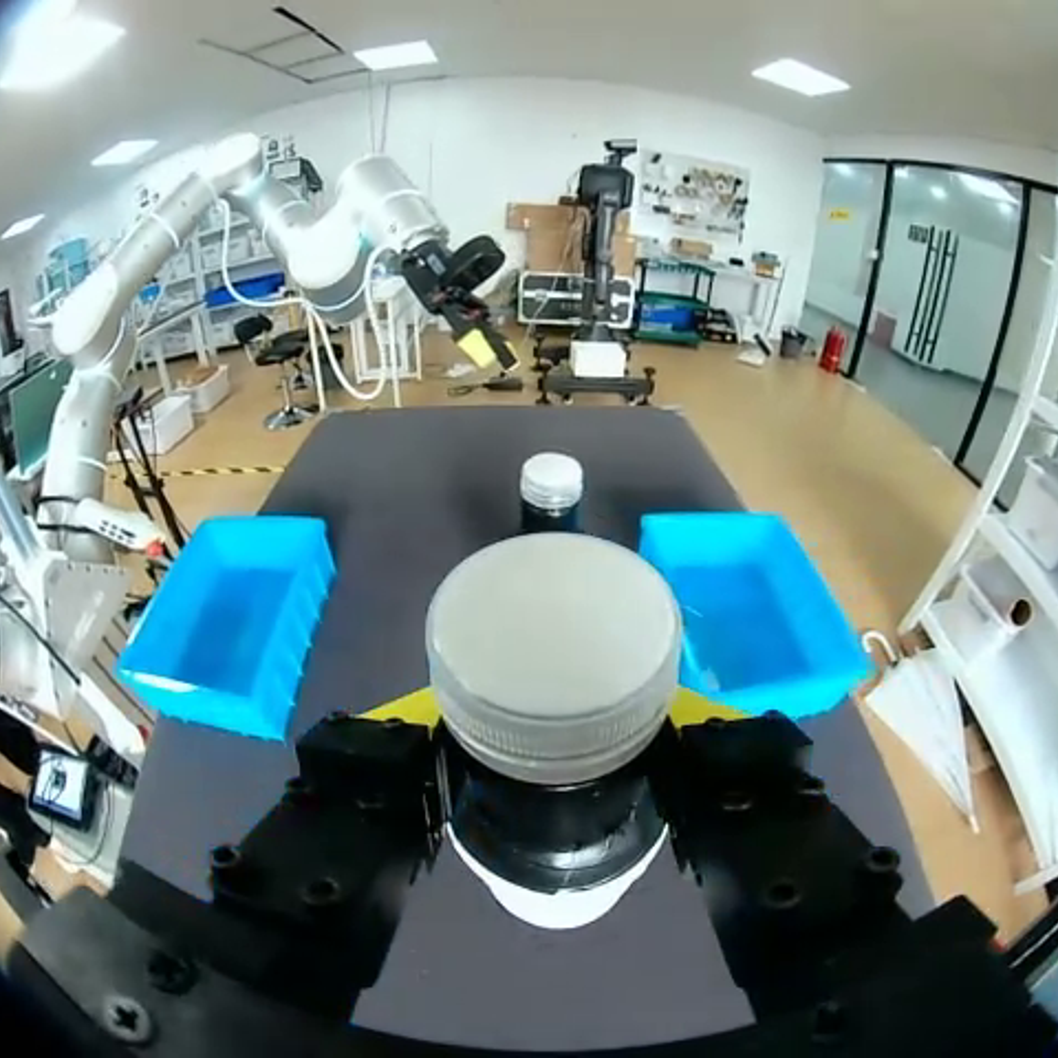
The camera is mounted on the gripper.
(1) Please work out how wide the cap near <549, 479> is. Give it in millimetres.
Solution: Somewhere near 40 millimeters.
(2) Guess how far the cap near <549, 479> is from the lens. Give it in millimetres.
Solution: That's 296 millimeters.
